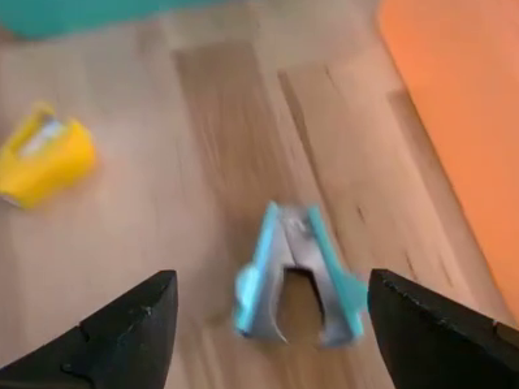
The length of the yellow mini stapler is what? Give it in metres. Format: JSON Answer: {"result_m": 0.039}
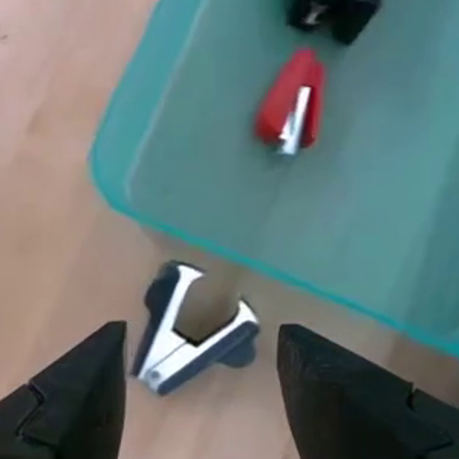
The length of the small red stapler remover is what? Give it in metres. Format: JSON Answer: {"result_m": 0.041}
